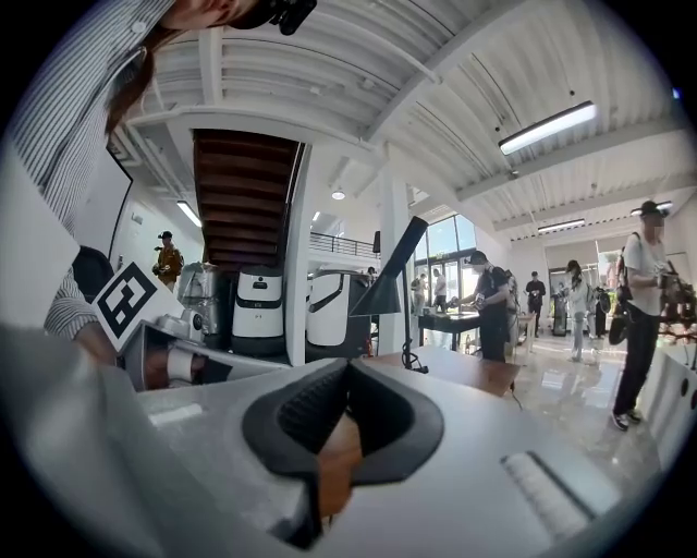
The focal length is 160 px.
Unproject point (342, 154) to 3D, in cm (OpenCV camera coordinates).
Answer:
(-9.3, -143.8, 164.2)

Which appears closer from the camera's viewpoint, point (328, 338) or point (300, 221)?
point (300, 221)

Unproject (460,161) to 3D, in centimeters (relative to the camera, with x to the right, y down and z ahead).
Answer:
(155.4, -165.4, 179.0)

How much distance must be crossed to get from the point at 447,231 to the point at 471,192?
5530 millimetres

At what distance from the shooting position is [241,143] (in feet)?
4.532

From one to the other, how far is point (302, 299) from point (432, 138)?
7.777 feet

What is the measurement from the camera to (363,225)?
25.824ft

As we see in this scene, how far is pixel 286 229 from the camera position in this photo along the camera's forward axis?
2522 mm

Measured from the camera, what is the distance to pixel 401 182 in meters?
1.688

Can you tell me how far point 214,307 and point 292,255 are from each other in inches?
48.32

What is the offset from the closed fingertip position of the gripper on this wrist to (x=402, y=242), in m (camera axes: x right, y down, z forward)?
(0.133, -0.140, 0.279)

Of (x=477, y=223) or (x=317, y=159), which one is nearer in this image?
(x=317, y=159)

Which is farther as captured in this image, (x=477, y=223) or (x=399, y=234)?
(x=477, y=223)

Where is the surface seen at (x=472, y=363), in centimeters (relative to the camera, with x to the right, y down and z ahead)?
(65.8, 46.2, 71.4)

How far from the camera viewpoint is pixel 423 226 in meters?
0.365

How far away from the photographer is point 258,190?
186.5cm

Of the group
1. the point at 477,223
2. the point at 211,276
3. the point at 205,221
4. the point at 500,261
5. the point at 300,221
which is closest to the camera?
the point at 300,221

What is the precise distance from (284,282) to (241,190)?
1.430 meters

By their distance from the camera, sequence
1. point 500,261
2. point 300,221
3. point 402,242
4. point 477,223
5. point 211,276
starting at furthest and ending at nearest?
1. point 500,261
2. point 477,223
3. point 211,276
4. point 300,221
5. point 402,242

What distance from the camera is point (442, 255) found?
284.41 inches

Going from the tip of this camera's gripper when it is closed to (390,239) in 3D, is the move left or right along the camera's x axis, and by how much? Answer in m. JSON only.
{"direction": "right", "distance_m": 0.408}

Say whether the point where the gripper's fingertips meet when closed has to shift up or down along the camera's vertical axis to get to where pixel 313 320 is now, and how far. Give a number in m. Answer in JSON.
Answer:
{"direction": "down", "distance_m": 0.425}

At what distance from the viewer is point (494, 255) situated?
4767 mm

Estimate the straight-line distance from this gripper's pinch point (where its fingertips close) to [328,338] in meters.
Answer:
1.709

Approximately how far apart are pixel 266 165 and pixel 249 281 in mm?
1477

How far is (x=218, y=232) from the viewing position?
2.133 m

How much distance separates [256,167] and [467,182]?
10.397ft
